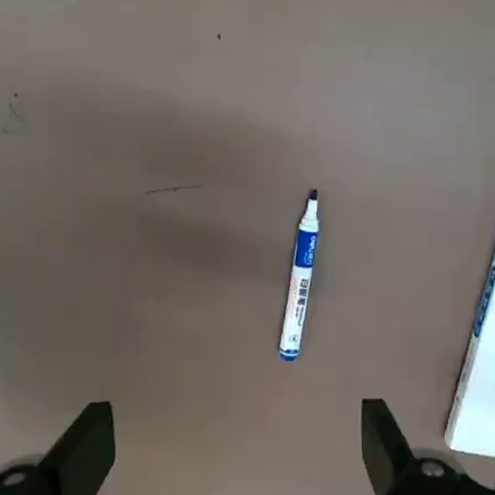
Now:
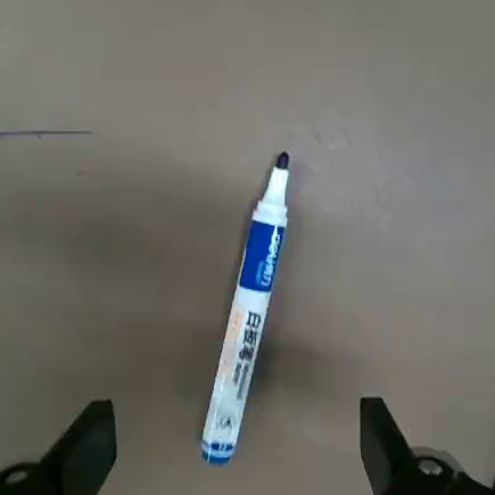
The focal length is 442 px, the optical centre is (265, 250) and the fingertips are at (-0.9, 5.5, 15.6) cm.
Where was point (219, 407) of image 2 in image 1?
[288, 330]
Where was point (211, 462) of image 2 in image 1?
[285, 359]
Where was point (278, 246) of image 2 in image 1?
[315, 242]
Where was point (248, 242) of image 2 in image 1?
[298, 241]
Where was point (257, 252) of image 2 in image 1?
[303, 247]
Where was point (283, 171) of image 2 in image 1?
[314, 201]
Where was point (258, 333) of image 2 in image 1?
[307, 290]
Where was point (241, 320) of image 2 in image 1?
[297, 284]
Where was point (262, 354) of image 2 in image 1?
[310, 299]
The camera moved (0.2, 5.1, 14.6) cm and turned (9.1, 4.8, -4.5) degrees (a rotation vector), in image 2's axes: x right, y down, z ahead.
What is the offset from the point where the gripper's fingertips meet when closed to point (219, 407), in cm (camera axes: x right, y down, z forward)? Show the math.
Same point in image 1: (288, 330)
Lens distortion: small
With the camera's turn undone = (288, 330) rotated by (-9.1, -4.8, 4.5) degrees = (242, 405)
Disparity in x = 242 - 219 = 23 px
Pixels from centre = 242 - 265 = -23 px
Depth = (focal length × move right - pixels from centre × move ahead) / disparity = (442 × 0.2 - (-23) × 14.6) / 23 = (88.4 - (-335.8)) / 23 = 424.2 / 23 = 18.4 cm
Right of the camera = (x - centre x) × depth / focal length = (219 - 265) × 18.4 / 442 = -1.9 cm
Down from the camera = (y - centre y) × depth / focal length = (407 - 250) × 18.4 / 442 = 6.5 cm
From the fingertips = (right, down, depth) - fingertips = (-1.9, 6.5, 18.4) - (-0.9, 5.5, 15.6) = (-1.0, 1.0, 2.8) cm
Between the fingers? no
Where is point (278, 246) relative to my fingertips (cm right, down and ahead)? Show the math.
Same point in image 1: (315, 242)
Lens distortion: small
With the camera's turn undone = (315, 242) rotated by (-9.1, -4.8, 4.5) degrees = (276, 315)
Disparity in y = 315 - 246 = 69 px
Pixels from centre = 315 - 250 = 65 px
Depth = (focal length × move down - pixels from centre × move ahead) / disparity = (442 × 5.1 - 65 × 14.6) / 69 = (2254.2 - 949) / 69 = 1305.2 / 69 = 18.9 cm
Right of the camera = (x - centre x) × depth / focal length = (278 - 265) × 18.9 / 442 = 0.6 cm
Down from the camera = (y - centre y) × depth / focal length = (246 - 250) × 18.9 / 442 = -0.2 cm
From the fingertips = (right, down, depth) - fingertips = (0.6, -0.2, 18.9) - (-0.9, 5.5, 15.6) = (1.5, -5.7, 3.3) cm
Between the fingers? no
